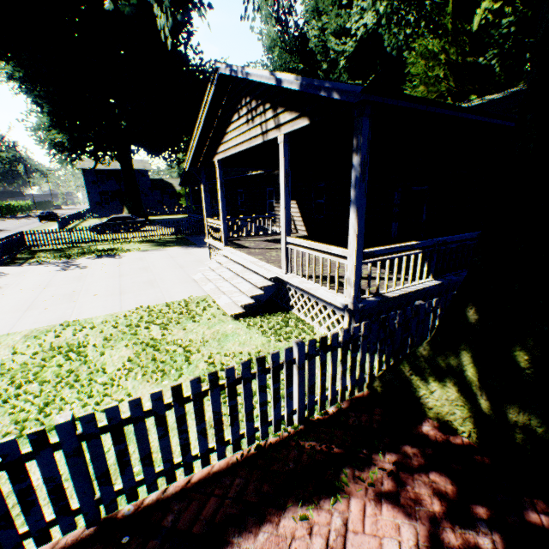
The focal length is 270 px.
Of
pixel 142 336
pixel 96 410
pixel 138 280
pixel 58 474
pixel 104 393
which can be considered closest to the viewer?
pixel 58 474

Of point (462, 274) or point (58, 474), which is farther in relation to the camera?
point (462, 274)

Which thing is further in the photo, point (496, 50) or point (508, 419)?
point (496, 50)

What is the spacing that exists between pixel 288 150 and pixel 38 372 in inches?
274

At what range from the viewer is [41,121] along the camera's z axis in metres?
33.0

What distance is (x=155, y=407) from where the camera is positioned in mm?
2775

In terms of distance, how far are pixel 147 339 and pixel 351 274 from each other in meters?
4.81

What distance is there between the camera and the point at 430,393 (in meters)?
3.82

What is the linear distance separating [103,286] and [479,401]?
1143cm

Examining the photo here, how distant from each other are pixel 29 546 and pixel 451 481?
14.3 ft

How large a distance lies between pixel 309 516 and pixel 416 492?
3.96ft

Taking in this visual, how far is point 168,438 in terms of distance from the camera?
9.61ft

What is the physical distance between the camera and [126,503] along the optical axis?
295 cm

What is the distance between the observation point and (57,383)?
488cm

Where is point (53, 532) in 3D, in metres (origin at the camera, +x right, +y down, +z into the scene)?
(-2.19, 2.55, 2.72)

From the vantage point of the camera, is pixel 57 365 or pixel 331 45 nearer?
pixel 57 365

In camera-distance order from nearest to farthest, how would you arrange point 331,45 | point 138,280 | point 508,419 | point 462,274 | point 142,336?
point 508,419
point 142,336
point 462,274
point 138,280
point 331,45

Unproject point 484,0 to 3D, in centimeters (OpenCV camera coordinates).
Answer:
(971, -1269, 1271)

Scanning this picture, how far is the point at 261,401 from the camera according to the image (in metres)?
3.44

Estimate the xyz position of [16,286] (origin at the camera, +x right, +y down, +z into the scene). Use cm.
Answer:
(-991, 48, 1055)

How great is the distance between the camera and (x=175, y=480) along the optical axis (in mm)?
3096

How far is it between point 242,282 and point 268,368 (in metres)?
5.17

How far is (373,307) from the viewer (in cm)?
574
